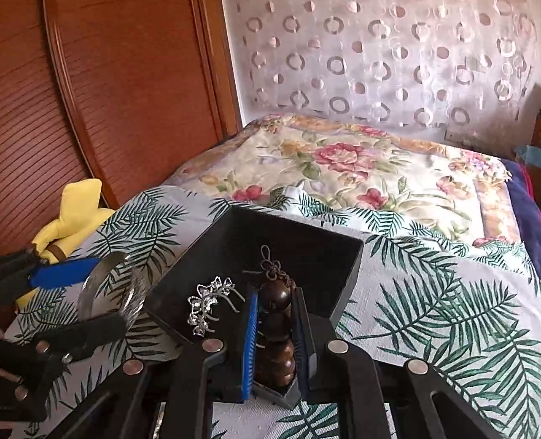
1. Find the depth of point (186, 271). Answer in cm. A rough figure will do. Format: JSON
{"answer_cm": 21}
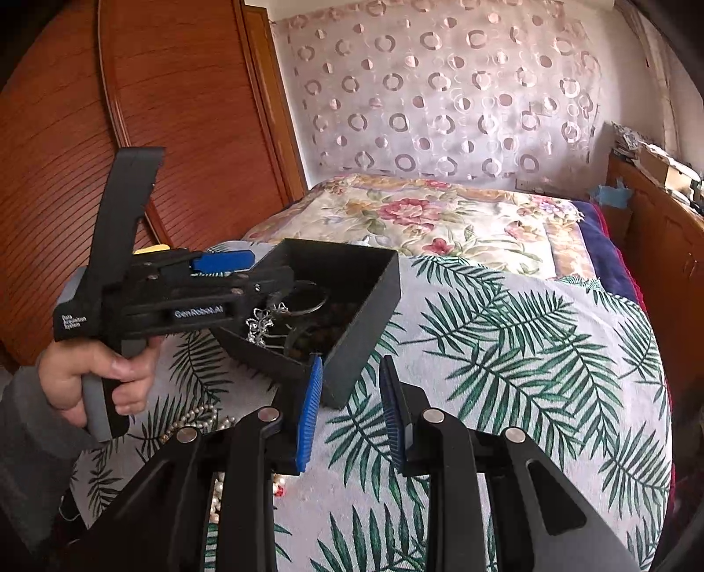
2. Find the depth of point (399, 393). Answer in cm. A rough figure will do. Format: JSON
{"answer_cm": 9}
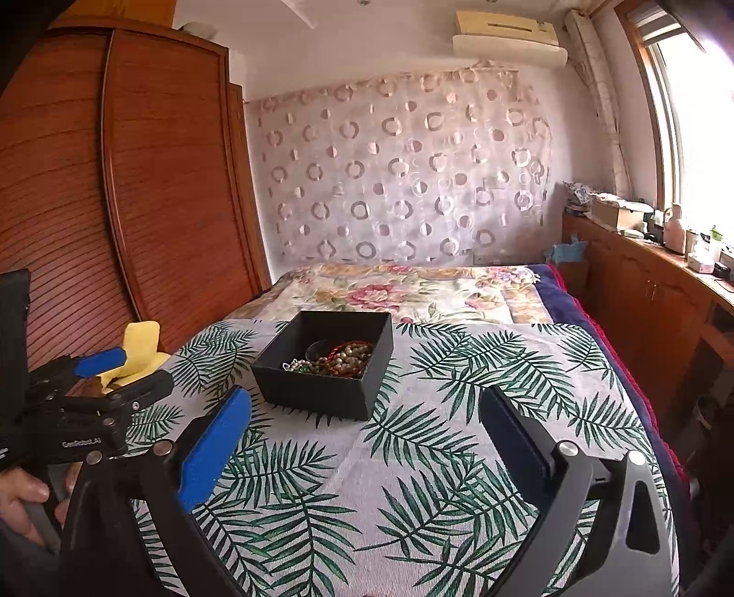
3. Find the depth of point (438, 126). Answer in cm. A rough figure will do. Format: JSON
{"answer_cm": 167}
